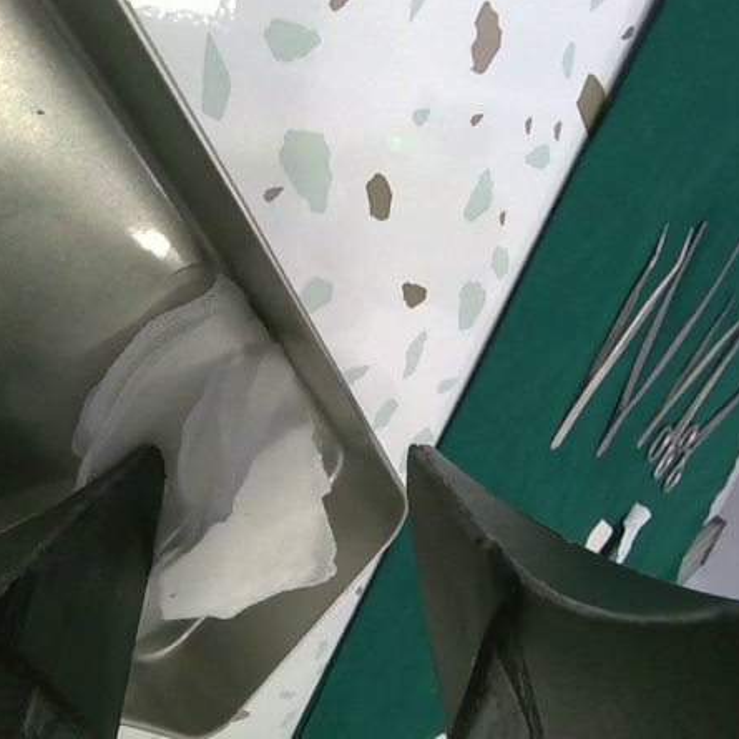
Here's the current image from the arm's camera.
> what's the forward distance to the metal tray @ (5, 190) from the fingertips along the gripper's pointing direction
0.011 metres.
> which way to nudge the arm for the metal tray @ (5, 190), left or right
Left, no doubt.
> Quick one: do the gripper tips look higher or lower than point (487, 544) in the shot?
In the shot, the gripper tips appear higher than point (487, 544).
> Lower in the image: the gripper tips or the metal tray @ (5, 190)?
The gripper tips are lower in the image.
